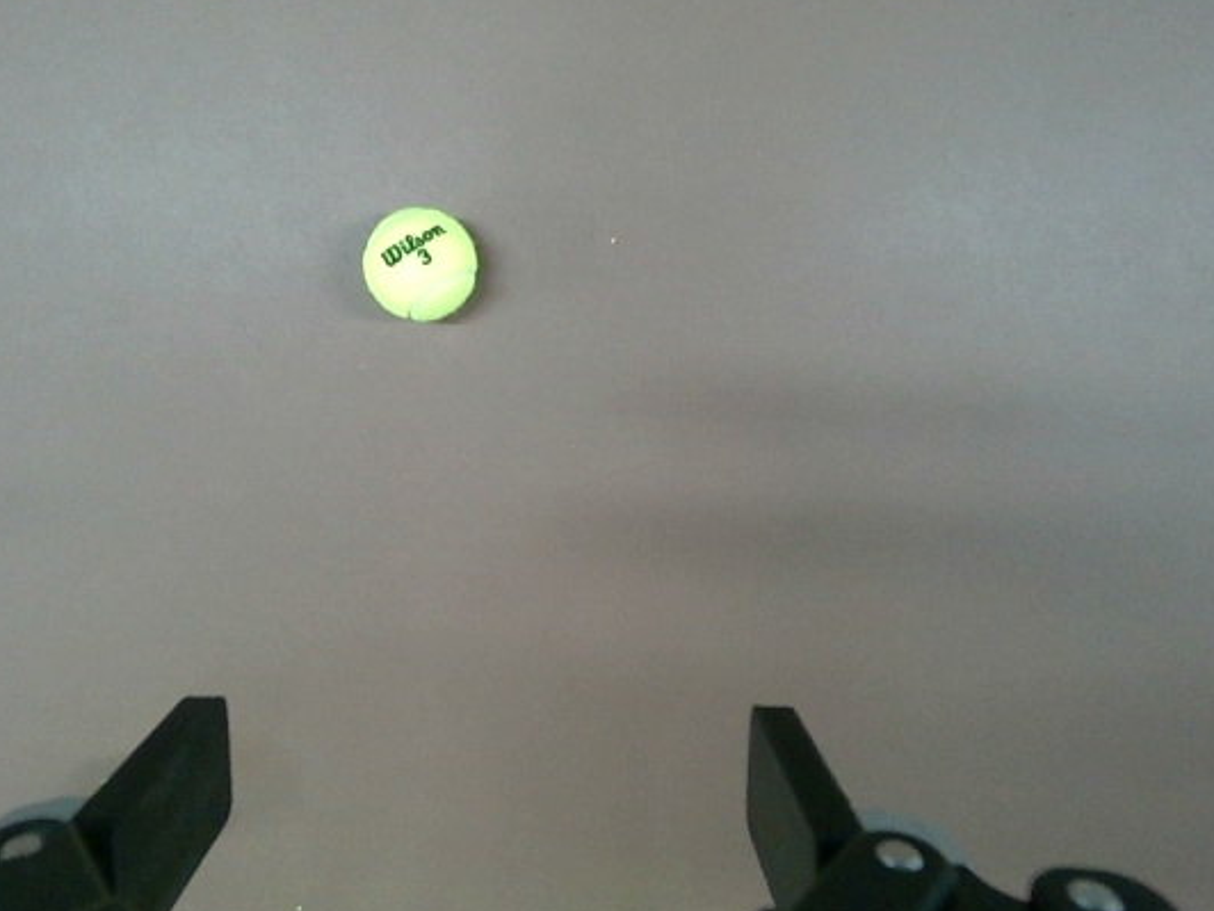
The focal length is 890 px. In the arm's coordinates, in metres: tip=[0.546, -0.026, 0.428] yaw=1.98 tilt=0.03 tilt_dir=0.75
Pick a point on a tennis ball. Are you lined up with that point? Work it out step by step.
Tennis ball: at (418, 261)
Where the gripper would land: (525, 440)
Offset right in the picture ≈ -0.059 m
Offset up in the picture ≈ 0.116 m
Picture right, in the arm's axes = (cos(yaw), sin(yaw)) = (cos(1.98), sin(1.98)) = (-0.398, 0.917)
Picture up, in the arm's axes = (-sin(yaw), cos(yaw)) = (-0.917, -0.398)
Move = offset right * picture right + offset up * picture up = -0.059 * (-0.398, 0.917) + 0.116 * (-0.917, -0.398) = (-0.083, -0.100) m
Target = tip + move = (0.546, -0.026) + (-0.083, -0.100) = (0.463, -0.126) m
Length of the move = sqrt((-0.083)^2 + (-0.100)^2) = 0.130 m
Lined up (within 0.02 m)? 0.130 >= 0.02, so no
